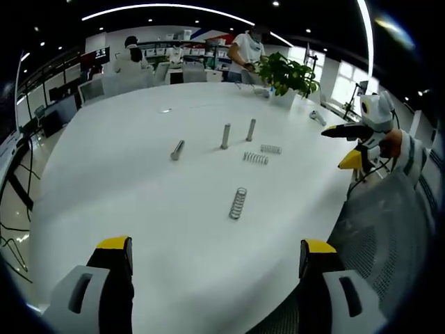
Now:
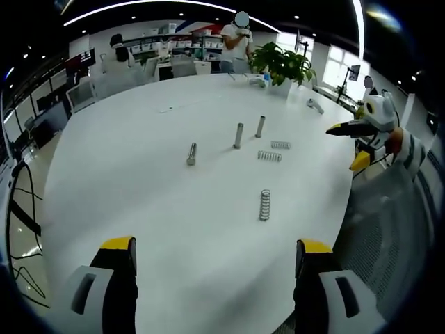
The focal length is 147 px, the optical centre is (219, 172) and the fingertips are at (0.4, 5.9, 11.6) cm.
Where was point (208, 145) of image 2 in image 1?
[196, 144]
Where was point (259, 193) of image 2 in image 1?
[234, 191]
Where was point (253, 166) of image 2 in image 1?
[237, 167]
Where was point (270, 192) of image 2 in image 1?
[247, 191]
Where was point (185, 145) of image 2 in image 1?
[174, 141]
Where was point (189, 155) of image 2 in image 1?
[174, 150]
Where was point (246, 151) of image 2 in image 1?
[232, 152]
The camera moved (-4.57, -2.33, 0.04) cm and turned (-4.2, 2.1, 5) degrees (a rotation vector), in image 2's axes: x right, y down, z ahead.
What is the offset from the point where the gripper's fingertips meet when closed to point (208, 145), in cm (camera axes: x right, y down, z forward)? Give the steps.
Match in image 1: (196, 144)
Lens distortion: small
Corrected for the turn = (196, 144) rotated by (4.2, -2.1, -5) degrees = (187, 135)
Disparity in x = 187 - 208 = -21 px
Pixels from centre = 187 - 219 = -32 px
Depth = (focal length * move right - pixels from centre * move ahead) / disparity = (147 * (-4.57) - (-32) * 0.04) / (-21) = (-671.79 - (-1.28)) / (-21) = -670.51 / (-21) = 31.9 cm
Right of the camera = (x - centre x) * depth / focal length = (208 - 219) * 31.9 / 147 = -2.4 cm
Down from the camera = (y - centre y) * depth / focal length = (145 - 172) * 31.9 / 147 = -5.9 cm
From the fingertips = (right, down, depth) - fingertips = (-2.4, -5.9, 31.9) - (0.4, 5.9, 11.6) = (-2.8, -11.8, 20.3) cm
Is that point where the fingertips would close? no
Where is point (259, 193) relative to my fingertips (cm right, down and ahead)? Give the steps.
Match in image 1: (234, 191)
Lens distortion: small
Corrected for the turn = (234, 191) rotated by (4.2, -2.1, -5) degrees = (230, 179)
Disparity in x = 230 - 259 = -29 px
Pixels from centre = 230 - 219 = 11 px
Depth = (focal length * move right - pixels from centre * move ahead) / disparity = (147 * (-4.57) - 11 * 0.04) / (-29) = (-671.79 - 0.44) / (-29) = -672.23 / (-29) = 23.2 cm
Right of the camera ≈ 6.5 cm
Down from the camera ≈ 3.4 cm
From the fingertips = (right, down, depth) - fingertips = (6.5, 3.4, 23.2) - (0.4, 5.9, 11.6) = (6.1, -2.5, 11.6) cm
Is that point where the fingertips would close? no
